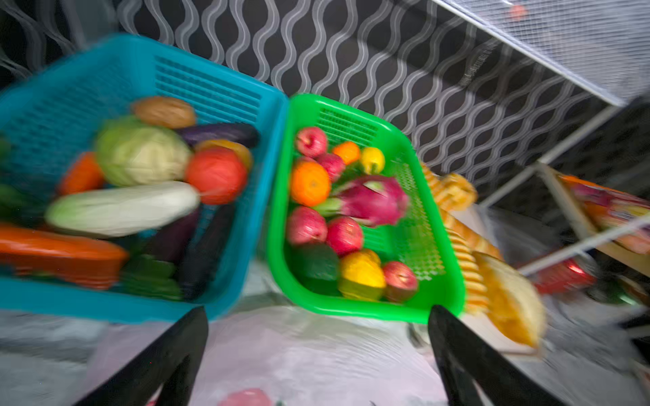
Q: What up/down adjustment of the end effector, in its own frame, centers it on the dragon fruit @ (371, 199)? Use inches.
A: 3.4 down
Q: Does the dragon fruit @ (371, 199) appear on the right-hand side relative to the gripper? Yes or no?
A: yes
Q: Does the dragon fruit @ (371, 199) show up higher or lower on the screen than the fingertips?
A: higher
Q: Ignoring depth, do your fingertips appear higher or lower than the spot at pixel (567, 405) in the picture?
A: higher
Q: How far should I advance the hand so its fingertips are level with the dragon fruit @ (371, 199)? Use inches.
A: 10.1
